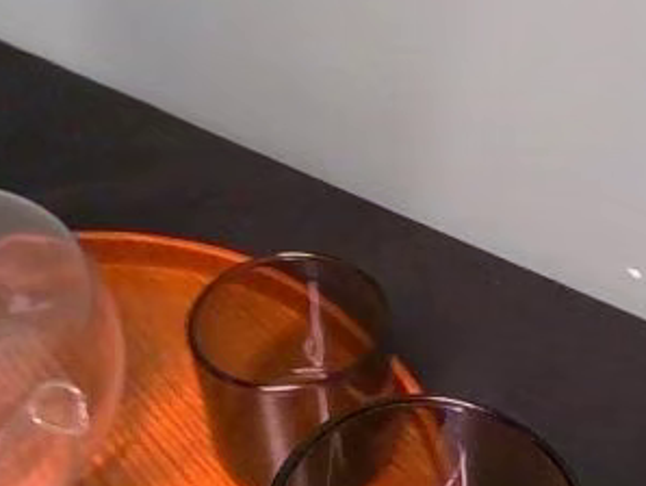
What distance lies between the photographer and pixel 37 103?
58.2cm

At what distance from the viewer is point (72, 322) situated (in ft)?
0.944

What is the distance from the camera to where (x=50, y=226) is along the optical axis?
317mm

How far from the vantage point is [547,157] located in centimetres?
38.3

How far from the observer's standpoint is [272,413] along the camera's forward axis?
0.876 feet

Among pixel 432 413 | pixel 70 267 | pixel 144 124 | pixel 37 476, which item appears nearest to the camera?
pixel 432 413

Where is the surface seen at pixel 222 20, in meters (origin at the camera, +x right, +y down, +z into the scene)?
(-0.055, -0.124, 0.494)

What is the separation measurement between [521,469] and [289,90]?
1.087 ft

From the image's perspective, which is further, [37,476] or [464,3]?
[464,3]

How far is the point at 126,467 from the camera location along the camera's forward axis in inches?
12.41

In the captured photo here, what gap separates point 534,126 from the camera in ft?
1.249

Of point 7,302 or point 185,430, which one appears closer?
point 7,302

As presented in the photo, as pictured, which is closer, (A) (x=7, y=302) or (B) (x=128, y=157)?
(A) (x=7, y=302)

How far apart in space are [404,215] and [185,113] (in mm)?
175

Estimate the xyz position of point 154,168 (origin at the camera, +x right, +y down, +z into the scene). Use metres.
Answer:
(-0.095, -0.042, 0.505)

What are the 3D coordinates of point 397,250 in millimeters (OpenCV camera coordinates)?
(38, 4, 424)

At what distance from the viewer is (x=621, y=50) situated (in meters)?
0.337

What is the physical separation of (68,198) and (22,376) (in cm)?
23.2

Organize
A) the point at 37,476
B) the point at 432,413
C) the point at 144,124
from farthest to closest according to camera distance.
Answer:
the point at 144,124 > the point at 37,476 > the point at 432,413

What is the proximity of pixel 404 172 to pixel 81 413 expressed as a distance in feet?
0.750

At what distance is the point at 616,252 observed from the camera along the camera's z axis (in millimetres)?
381

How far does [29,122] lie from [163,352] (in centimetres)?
25.7

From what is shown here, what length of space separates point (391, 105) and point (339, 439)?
274 millimetres
